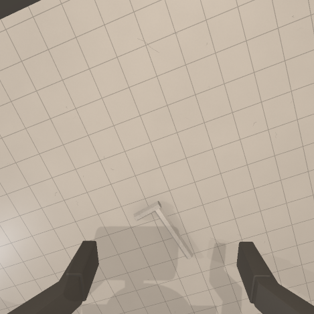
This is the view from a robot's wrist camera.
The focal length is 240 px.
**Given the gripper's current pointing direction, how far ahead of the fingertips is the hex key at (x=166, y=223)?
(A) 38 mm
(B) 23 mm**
(A) 38 mm

